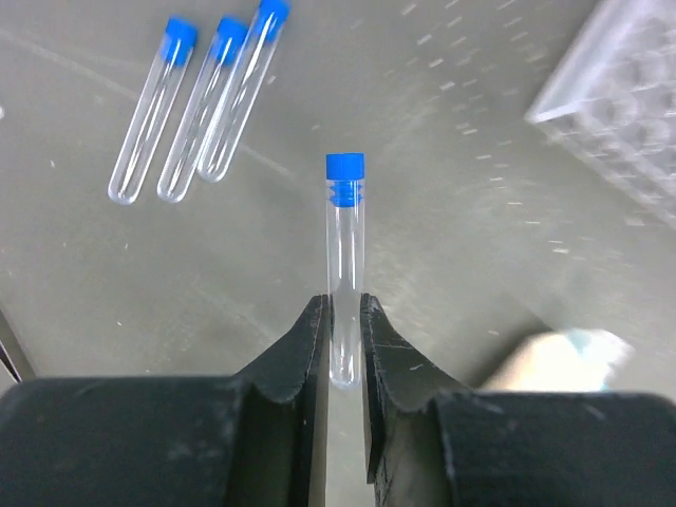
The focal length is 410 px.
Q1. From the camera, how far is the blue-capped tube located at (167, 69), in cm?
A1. Looks like 19 cm.

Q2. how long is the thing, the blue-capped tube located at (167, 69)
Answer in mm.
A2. It comes to about 87 mm.

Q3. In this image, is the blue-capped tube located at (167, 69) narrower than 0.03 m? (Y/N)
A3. Y

